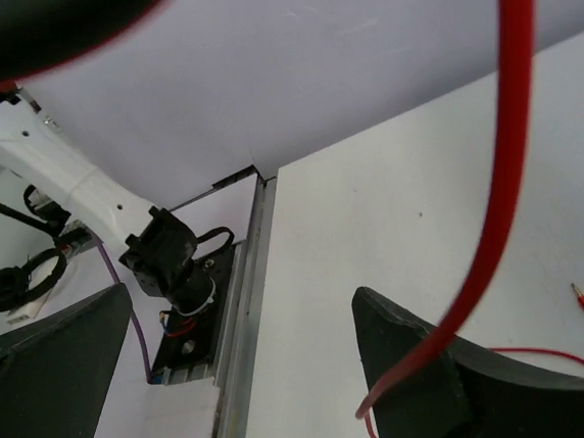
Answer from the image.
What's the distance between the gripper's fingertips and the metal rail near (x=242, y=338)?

Roughly 34.8 centimeters.

